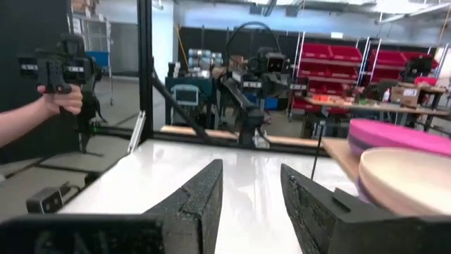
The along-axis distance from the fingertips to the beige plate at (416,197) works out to six centimetres.
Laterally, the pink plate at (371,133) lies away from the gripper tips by twenty-three centimetres right.
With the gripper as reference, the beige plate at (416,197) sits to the right.
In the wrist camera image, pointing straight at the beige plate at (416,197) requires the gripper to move down.
